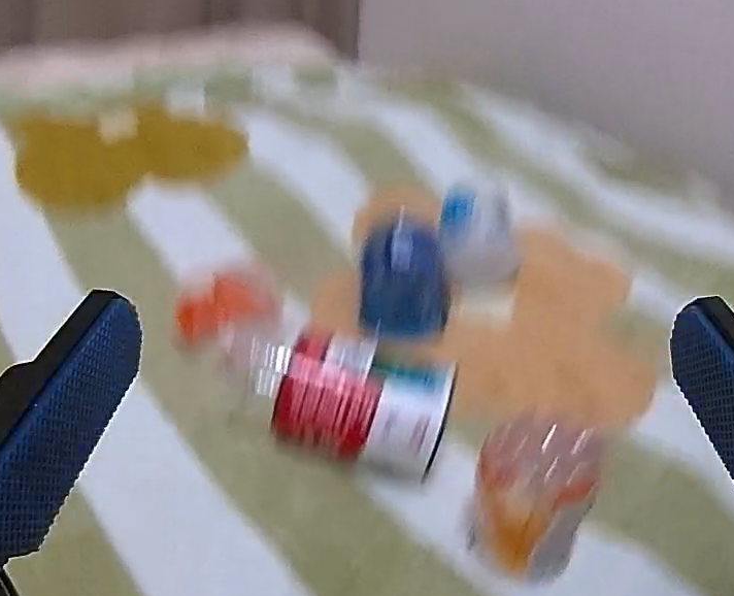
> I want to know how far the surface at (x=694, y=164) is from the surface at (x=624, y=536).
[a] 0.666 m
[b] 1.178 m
[a]
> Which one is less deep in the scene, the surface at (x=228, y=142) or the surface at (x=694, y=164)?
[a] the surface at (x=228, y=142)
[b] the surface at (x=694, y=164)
[a]
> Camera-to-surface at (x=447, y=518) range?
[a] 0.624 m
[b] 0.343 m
[b]
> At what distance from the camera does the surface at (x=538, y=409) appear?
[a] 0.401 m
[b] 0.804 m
[a]
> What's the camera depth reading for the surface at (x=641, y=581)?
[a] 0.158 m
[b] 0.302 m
[b]
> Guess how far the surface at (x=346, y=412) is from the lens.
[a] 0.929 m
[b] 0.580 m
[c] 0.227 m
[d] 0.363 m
[d]
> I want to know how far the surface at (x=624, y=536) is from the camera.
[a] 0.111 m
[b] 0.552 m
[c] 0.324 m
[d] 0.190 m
[c]
